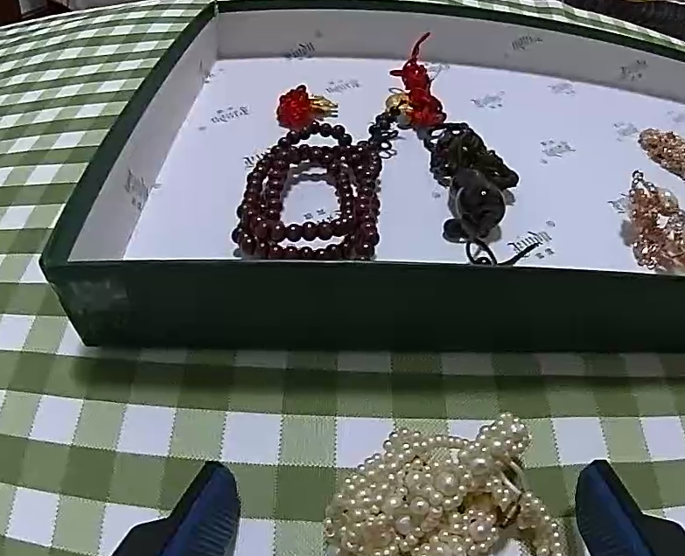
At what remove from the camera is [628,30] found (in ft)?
1.457

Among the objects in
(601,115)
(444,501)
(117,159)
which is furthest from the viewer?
(601,115)

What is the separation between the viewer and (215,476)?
0.349ft

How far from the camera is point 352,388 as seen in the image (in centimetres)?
14.1

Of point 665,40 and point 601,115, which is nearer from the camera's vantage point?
point 601,115

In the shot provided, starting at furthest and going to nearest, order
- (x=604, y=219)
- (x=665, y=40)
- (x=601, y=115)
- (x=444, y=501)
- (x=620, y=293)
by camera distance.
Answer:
1. (x=665, y=40)
2. (x=601, y=115)
3. (x=604, y=219)
4. (x=620, y=293)
5. (x=444, y=501)

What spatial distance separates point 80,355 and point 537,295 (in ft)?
0.424

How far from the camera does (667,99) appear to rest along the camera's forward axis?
0.286m

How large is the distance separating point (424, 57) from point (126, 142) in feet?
0.588

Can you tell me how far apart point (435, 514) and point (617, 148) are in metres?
0.208

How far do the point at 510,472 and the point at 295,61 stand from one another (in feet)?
0.794

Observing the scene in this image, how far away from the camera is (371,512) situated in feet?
0.344

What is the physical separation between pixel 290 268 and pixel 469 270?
1.59 inches

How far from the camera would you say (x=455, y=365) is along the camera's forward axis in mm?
146

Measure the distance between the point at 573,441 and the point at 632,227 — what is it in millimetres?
103

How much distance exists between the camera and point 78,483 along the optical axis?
0.390ft

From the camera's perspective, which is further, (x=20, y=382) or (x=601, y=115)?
(x=601, y=115)

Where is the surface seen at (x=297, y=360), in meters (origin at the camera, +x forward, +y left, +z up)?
(0.147, 0.013, -0.022)

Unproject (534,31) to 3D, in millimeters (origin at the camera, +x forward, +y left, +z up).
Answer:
(272, -104, 144)

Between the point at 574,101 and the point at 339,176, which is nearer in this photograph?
the point at 339,176

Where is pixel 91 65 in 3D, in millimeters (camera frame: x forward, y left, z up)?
(298, 161, 137)

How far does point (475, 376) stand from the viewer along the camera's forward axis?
0.471ft

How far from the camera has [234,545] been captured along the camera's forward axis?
4.34 inches
